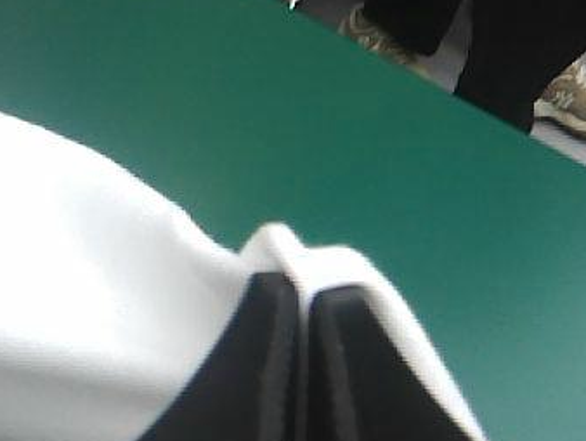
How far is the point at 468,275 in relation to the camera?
691 mm

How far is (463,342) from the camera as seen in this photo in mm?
653

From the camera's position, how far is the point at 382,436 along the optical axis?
82mm

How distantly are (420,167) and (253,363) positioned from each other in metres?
0.682

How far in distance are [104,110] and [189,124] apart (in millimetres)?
80

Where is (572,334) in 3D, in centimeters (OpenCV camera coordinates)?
(21.1, 8.4, 66.5)

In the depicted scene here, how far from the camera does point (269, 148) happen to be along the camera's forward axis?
76.3 centimetres

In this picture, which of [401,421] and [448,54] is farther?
[448,54]

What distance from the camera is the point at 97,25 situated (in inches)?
33.68

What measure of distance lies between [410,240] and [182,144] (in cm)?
21.6

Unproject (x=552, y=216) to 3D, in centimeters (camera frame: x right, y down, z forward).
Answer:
(22.0, -0.4, 73.6)

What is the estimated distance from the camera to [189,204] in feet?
2.351

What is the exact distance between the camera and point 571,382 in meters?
0.638

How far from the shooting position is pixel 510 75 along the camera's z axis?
130.0 cm

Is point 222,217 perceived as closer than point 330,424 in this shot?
No

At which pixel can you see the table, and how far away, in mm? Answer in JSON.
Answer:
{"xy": [262, 78], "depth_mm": 823}

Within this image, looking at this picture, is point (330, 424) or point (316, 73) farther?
point (316, 73)

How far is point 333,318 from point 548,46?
1.200 metres
